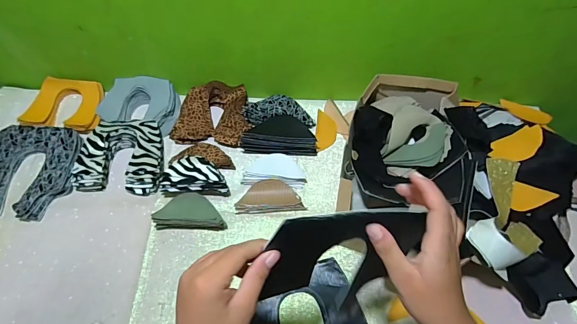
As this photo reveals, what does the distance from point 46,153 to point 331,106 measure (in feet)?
1.924

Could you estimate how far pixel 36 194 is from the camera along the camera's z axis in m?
0.641

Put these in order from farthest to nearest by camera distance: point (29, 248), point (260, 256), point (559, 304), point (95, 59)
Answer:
point (95, 59)
point (29, 248)
point (559, 304)
point (260, 256)

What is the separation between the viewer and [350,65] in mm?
690

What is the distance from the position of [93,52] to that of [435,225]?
724mm

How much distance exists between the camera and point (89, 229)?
2.092 ft

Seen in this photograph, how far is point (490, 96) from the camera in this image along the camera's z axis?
0.749 meters

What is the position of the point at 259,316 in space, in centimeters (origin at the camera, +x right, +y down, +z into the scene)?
(-4.5, 24.1, 54.4)

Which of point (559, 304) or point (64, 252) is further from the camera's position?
point (64, 252)

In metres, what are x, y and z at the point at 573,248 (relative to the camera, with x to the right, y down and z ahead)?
(0.477, 0.145, 0.585)

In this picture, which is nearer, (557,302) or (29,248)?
(557,302)

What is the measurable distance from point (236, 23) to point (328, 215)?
453 mm

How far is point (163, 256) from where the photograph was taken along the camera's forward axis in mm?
606

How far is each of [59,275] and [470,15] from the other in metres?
0.816

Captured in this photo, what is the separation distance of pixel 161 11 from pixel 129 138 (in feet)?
0.821

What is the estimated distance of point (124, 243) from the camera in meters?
0.620

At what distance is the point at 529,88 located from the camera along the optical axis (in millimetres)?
750

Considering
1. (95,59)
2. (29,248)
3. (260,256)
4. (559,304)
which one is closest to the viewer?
(260,256)

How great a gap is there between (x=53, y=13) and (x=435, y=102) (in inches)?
29.06

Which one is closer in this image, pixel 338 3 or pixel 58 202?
pixel 338 3

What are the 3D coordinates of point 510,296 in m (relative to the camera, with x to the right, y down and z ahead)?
(0.361, 0.219, 0.567)

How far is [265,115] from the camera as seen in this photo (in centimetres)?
73.4

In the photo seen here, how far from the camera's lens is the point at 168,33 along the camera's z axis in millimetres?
651
